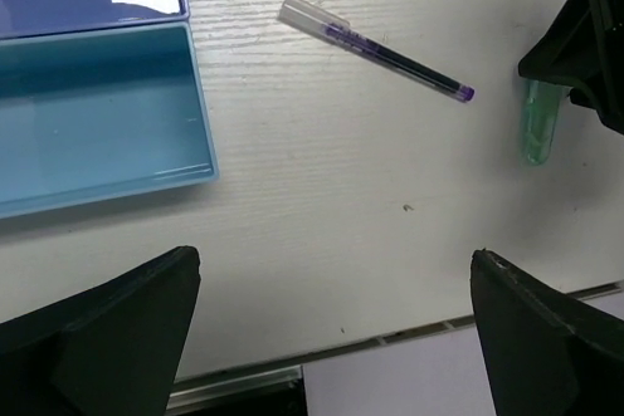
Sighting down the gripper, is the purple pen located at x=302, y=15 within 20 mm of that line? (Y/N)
N.
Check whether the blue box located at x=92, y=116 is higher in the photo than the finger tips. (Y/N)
Y.
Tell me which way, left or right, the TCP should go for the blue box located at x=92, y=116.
left
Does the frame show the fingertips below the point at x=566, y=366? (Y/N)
N.
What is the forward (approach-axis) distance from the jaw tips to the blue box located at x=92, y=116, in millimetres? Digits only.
132
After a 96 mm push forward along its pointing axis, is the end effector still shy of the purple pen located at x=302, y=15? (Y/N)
Y.
